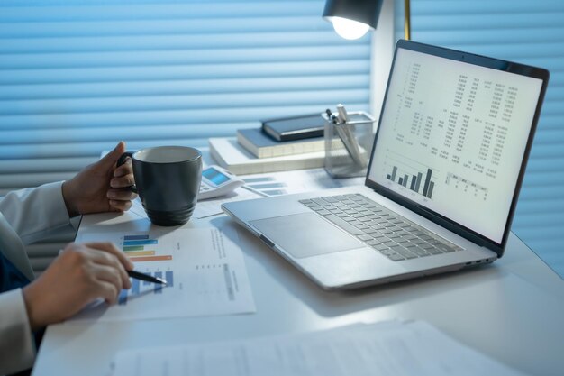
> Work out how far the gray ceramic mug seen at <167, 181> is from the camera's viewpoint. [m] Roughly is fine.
1.29
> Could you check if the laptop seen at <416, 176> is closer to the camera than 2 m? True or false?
True
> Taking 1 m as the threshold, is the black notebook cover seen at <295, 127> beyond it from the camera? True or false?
True
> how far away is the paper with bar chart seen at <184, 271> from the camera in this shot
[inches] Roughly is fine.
47
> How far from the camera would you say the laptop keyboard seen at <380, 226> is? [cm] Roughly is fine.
129
